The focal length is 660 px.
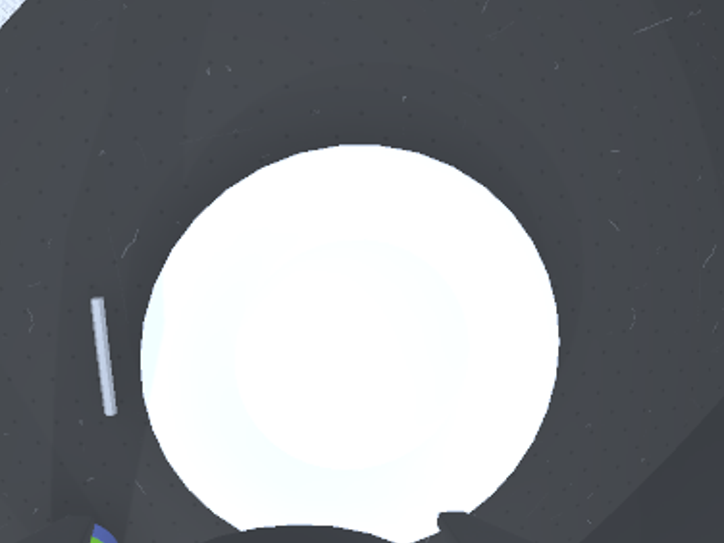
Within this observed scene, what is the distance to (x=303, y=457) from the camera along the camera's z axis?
1.253 feet

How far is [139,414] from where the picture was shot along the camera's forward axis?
0.364 meters

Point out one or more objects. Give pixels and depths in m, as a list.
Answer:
- plate (349, 345): 0.376 m

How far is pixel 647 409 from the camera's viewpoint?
1.401 ft

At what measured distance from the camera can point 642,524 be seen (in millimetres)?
713

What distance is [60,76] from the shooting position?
1.075 feet

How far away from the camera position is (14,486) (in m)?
0.356

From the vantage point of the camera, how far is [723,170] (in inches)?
16.18

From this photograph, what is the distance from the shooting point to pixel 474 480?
0.391 m
